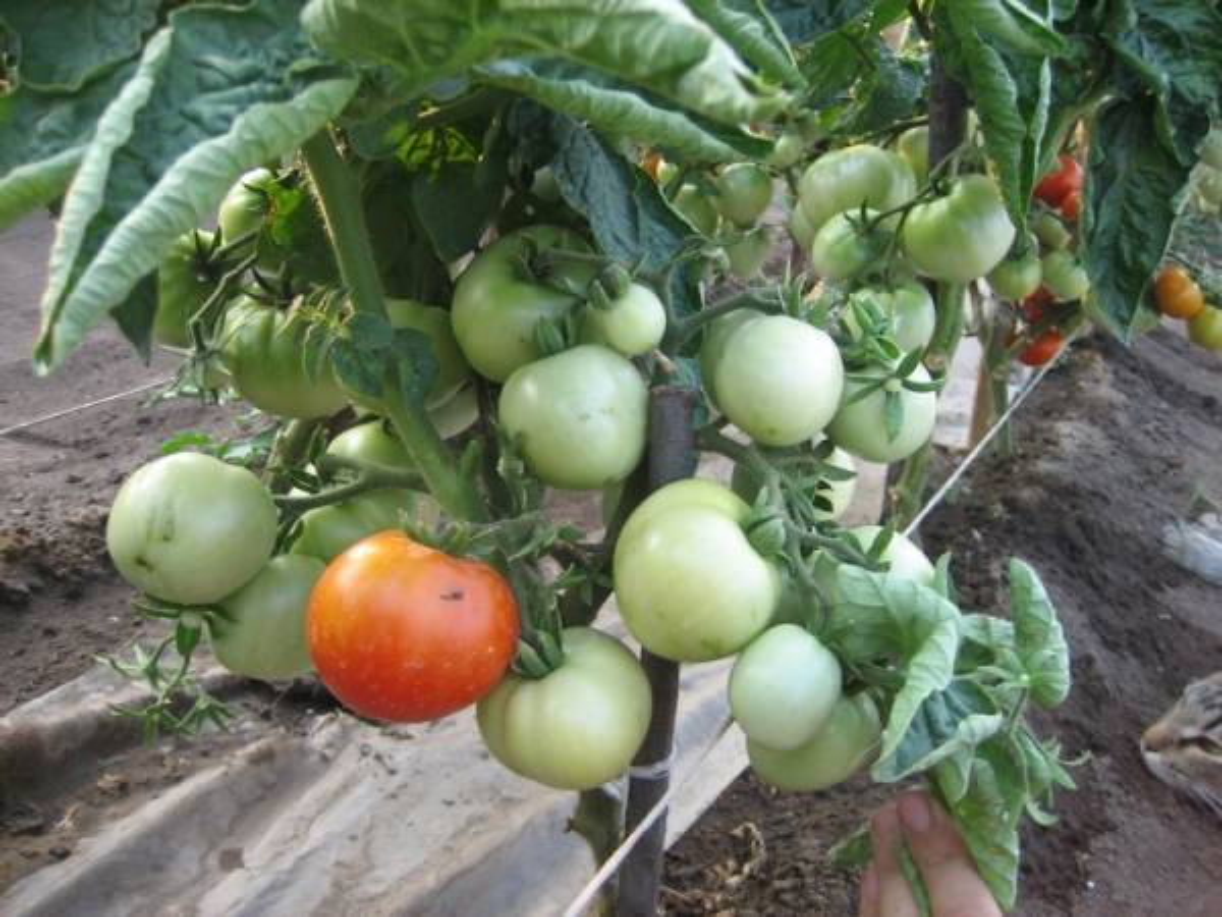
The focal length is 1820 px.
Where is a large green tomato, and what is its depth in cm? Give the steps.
Location: (571, 716)
Edges: (493, 757), (644, 675)
Size in pixels = sqrt((644 - 493)**2 + (757 - 675)**2) = 172 px
Real size ~ 6.0 cm
Distance from the camera = focal length * real size / size in pixels = 1820 * 6.0 / 172 = 63.5 cm
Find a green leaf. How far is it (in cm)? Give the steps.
Location: (622, 111)
Edges: (479, 68), (758, 157)
Size in pixels = sqrt((758 - 479)**2 + (157 - 68)**2) = 293 px
Real size ~ 8.4 cm
Distance from the camera = focal length * real size / size in pixels = 1820 * 8.4 / 293 = 52.2 cm
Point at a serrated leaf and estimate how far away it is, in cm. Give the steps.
Location: (1039, 636)
Edges: (1017, 559), (1056, 706)
Size in pixels = sqrt((1056 - 1017)**2 + (706 - 559)**2) = 152 px
Real size ~ 5.2 cm
Distance from the camera = focal length * real size / size in pixels = 1820 * 5.2 / 152 = 62.3 cm
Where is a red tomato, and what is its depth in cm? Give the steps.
Location: (410, 628)
Edges: (310, 618), (516, 640)
Size in pixels = sqrt((516 - 310)**2 + (640 - 618)**2) = 207 px
Real size ~ 6.9 cm
Distance from the camera = focal length * real size / size in pixels = 1820 * 6.9 / 207 = 60.7 cm
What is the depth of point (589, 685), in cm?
63.5
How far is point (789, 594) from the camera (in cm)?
63.9
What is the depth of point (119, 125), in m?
0.476
